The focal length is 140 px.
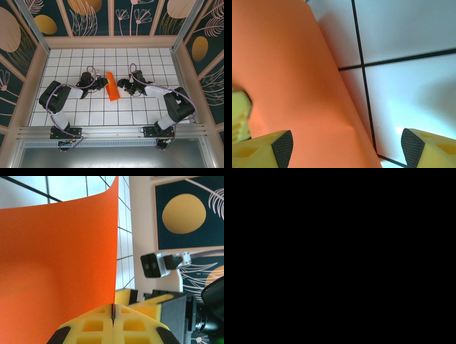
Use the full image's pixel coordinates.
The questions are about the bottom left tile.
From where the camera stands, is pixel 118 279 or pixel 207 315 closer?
pixel 207 315

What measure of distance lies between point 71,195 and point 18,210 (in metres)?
0.106

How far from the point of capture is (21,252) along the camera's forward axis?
0.126 m

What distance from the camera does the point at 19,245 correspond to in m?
0.125

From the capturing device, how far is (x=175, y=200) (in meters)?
0.630

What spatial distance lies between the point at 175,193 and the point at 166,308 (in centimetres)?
65.1

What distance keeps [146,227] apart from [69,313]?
60.1 cm

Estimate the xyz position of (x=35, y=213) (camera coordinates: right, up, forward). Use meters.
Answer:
(-0.073, 0.046, 0.133)

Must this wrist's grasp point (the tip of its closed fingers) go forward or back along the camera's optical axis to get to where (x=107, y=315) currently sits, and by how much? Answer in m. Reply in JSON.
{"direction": "back", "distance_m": 0.019}

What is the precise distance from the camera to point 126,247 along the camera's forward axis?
1.727ft

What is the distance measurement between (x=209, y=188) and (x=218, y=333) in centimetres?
61.3

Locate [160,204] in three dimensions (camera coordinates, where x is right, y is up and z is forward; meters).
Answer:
(0.234, 0.268, 0.651)

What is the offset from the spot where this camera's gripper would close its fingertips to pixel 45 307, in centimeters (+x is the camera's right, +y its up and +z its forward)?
(-6.9, -1.3, 4.7)

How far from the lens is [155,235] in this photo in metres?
0.661

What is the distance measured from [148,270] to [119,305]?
0.148 metres

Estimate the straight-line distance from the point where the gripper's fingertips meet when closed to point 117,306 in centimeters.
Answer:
0.9

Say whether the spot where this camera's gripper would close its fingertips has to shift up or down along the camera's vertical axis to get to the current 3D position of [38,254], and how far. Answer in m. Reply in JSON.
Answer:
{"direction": "up", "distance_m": 0.041}

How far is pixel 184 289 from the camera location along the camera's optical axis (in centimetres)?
65.2

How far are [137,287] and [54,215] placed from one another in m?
0.613

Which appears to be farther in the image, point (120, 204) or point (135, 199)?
point (135, 199)

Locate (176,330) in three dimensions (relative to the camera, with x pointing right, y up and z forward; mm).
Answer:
(67, -71, 140)

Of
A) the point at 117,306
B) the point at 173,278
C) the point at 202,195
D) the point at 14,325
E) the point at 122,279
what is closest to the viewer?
the point at 117,306

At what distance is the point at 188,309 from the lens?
159mm

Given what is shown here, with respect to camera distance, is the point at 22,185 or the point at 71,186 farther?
the point at 71,186

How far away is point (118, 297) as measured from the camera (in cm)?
22.9

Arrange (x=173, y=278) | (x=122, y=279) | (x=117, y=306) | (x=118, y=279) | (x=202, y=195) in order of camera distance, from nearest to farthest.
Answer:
(x=117, y=306), (x=173, y=278), (x=118, y=279), (x=122, y=279), (x=202, y=195)

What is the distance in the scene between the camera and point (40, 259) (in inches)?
5.44
